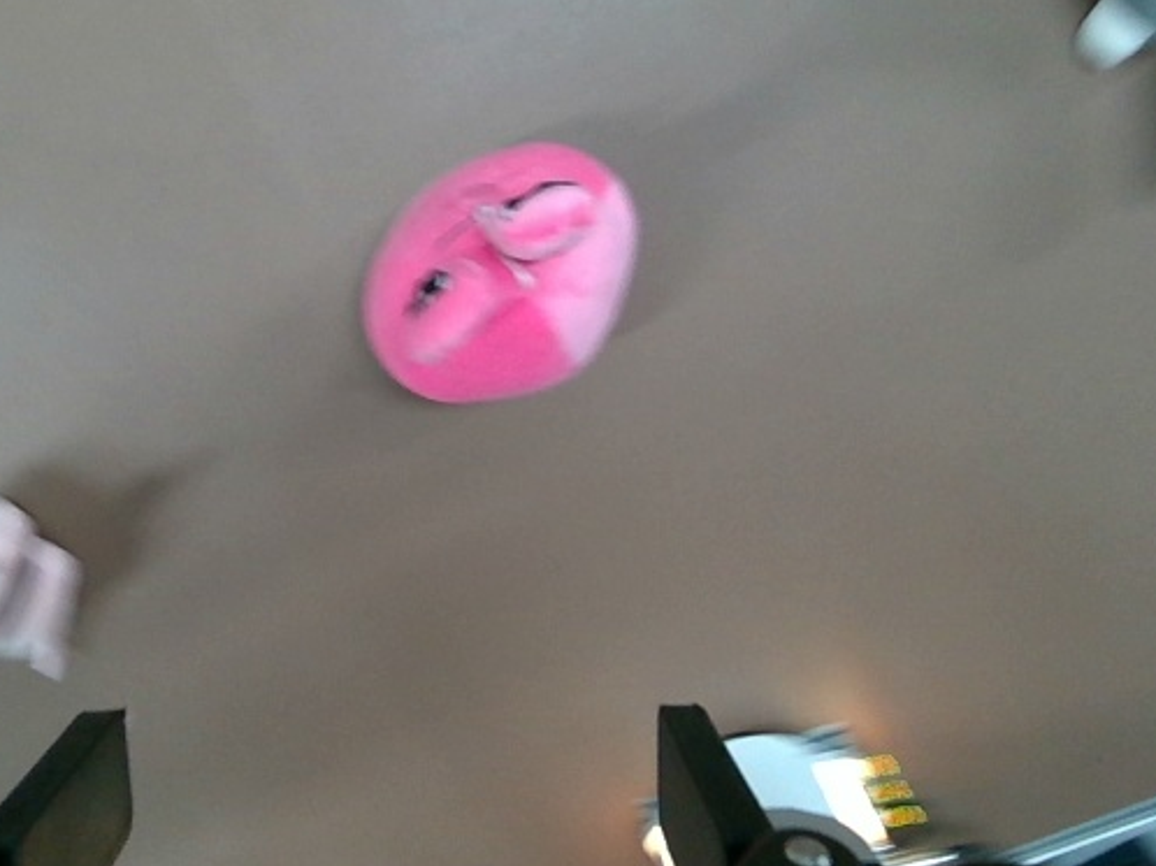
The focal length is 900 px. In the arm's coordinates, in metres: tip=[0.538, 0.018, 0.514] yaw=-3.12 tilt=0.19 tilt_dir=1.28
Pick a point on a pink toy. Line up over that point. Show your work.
Pink toy: pixel (497, 284)
Going straight down, the gripper lands at: (468, 288)
Offset right in the picture ~ 0.019 m
Offset up in the picture ~ 0.003 m
Picture right, in the arm's axes = (cos(yaw), sin(yaw)) = (cos(-3.12), sin(-3.12)) = (-1.000, -0.022)
Picture up, in the arm's axes = (-sin(yaw), cos(yaw)) = (0.022, -1.000)
Move = offset right * picture right + offset up * picture up = 0.019 * (-1.000, -0.022) + 0.003 * (0.022, -1.000) = (-0.019, -0.003) m
Target = tip + move = (0.538, 0.018) + (-0.019, -0.003) = (0.519, 0.015) m
Length of the move = sqrt((-0.019)**2 + (-0.003)**2) = 0.019 m
Lined up before moving (within 0.02 m)? 0.019 < 0.02, so yes
